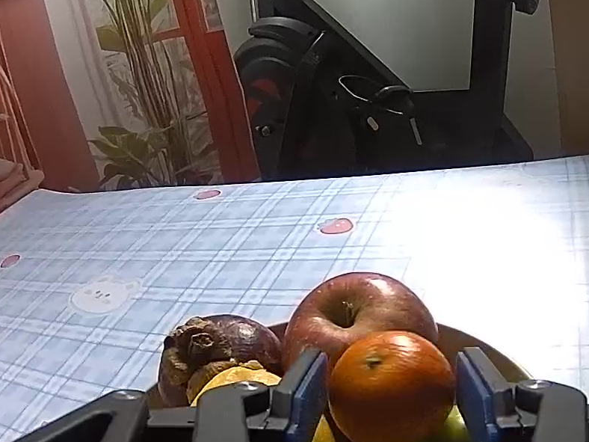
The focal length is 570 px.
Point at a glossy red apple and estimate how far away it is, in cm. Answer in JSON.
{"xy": [346, 308], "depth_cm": 20.3}
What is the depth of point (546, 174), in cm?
41.1
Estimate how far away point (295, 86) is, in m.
1.18
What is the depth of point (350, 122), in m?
1.14
